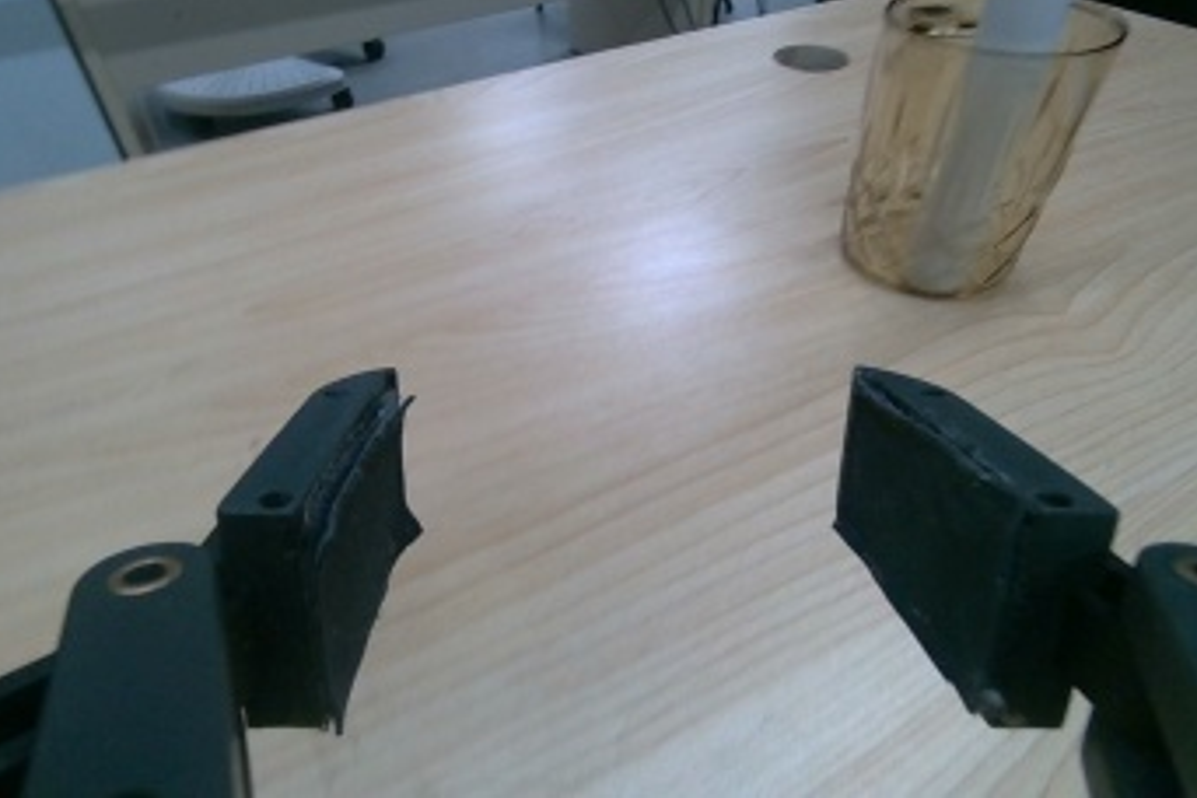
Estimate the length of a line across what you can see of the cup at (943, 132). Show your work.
Physical size ≈ 7.2 cm
Edge pixels: (864, 113), (1064, 163)
Size in pixels = sqrt((1064 - 864)^2 + (163 - 113)^2) = 206 px
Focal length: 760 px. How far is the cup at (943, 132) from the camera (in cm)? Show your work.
Distance = focal length * physical size / size in pixels = 760 * 7.2 / 206 = 26.6 cm
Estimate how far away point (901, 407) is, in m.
0.090
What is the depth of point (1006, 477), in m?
0.073
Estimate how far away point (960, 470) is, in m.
0.077
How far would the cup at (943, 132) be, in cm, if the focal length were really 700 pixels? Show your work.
Distance = focal length * physical size / size in pixels = 700 * 7.2 / 206 = 24.5 cm
